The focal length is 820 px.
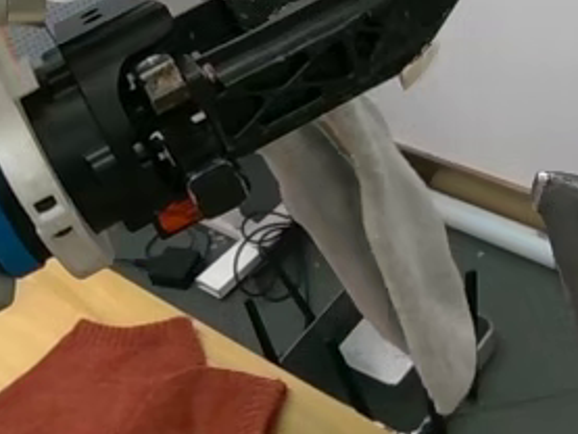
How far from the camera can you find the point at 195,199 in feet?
0.679

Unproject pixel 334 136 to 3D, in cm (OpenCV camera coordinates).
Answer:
(1.4, -2.5, 25.3)

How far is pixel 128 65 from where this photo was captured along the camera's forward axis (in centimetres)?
20.1

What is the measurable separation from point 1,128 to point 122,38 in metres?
0.038

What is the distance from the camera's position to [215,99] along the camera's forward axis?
196 mm

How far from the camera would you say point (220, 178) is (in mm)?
206

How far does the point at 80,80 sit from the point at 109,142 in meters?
0.018

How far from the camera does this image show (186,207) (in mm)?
214

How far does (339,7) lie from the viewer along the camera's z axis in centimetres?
20.3

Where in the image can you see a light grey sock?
(376, 226)

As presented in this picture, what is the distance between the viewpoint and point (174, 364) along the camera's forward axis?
425 millimetres

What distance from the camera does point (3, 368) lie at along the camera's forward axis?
0.455 m

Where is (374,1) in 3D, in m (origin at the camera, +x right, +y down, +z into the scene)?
(0.021, -0.052, 0.197)
